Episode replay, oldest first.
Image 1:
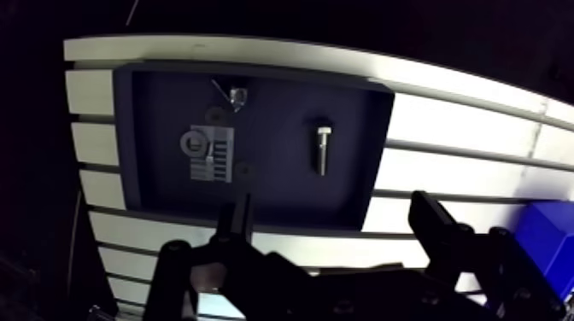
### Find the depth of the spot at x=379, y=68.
approx. 0.245 m

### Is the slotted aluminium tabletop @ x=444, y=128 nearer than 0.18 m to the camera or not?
no

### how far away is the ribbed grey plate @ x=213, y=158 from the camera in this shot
approx. 0.271 m

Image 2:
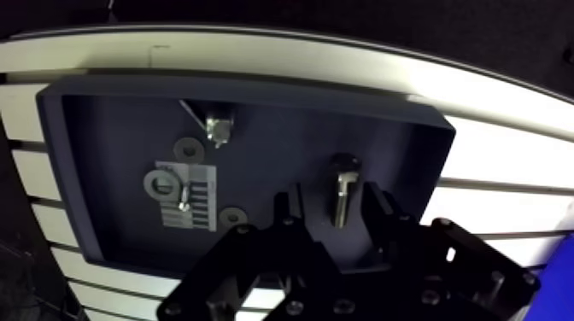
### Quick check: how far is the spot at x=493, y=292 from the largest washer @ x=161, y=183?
approx. 0.176 m

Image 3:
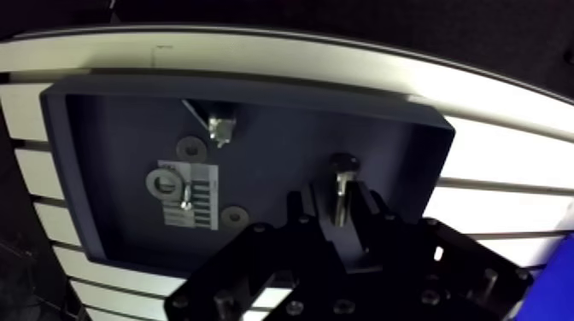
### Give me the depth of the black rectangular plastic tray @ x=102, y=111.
approx. 0.165 m

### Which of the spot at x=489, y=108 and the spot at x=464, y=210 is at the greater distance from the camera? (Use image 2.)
the spot at x=464, y=210

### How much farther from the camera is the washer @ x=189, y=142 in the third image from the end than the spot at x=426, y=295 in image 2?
0.186 m

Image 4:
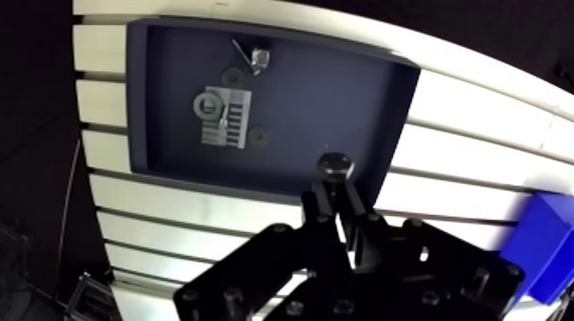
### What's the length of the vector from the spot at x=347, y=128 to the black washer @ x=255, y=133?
approx. 0.074 m

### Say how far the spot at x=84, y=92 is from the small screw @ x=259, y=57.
approx. 0.163 m

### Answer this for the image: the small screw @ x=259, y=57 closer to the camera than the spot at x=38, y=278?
yes

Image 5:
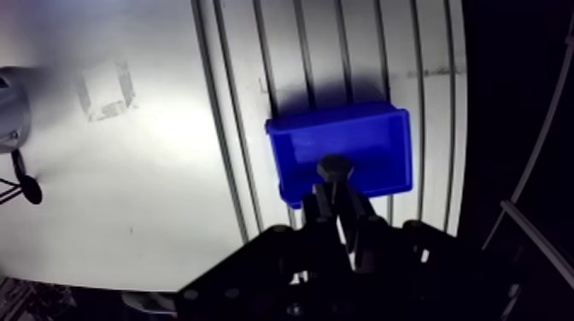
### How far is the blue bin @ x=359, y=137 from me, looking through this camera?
approx. 0.432 m

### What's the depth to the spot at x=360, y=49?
approx. 0.388 m

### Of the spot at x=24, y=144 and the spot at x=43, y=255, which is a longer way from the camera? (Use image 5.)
the spot at x=43, y=255

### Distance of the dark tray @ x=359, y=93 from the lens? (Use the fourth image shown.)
approx. 0.245 m

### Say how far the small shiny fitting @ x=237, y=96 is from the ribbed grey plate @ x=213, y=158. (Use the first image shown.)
approx. 0.063 m

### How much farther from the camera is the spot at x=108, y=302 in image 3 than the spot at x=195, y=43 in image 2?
0.128 m

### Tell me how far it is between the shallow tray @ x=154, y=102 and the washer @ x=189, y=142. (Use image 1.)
approx. 0.045 m

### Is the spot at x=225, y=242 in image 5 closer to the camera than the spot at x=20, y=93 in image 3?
no

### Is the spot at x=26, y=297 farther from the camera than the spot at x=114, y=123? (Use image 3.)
yes

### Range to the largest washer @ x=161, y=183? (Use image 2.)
approx. 0.185 m

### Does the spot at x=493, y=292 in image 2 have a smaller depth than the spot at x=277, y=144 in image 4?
yes

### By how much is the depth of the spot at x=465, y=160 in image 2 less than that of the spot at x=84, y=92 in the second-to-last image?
0.066 m

